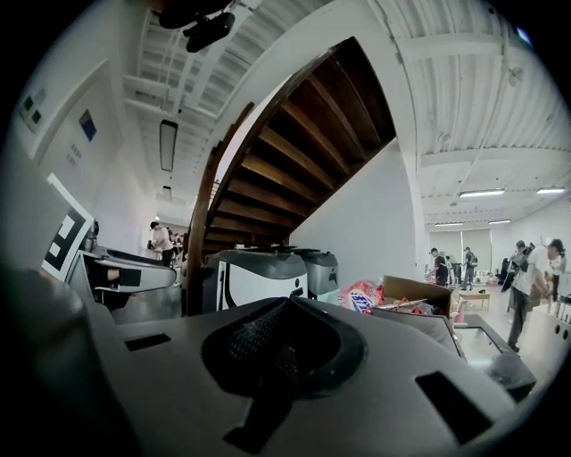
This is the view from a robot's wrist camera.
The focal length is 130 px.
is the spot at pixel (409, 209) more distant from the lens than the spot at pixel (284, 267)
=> Yes.
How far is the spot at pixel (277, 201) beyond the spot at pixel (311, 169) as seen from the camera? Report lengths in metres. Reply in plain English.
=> About 0.26 m further away.
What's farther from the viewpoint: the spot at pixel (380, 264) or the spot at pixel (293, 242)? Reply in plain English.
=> I think the spot at pixel (293, 242).
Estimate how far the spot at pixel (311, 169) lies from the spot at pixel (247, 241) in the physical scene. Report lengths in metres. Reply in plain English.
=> 1.44 m
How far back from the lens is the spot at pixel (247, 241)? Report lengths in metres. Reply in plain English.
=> Looks like 2.12 m.
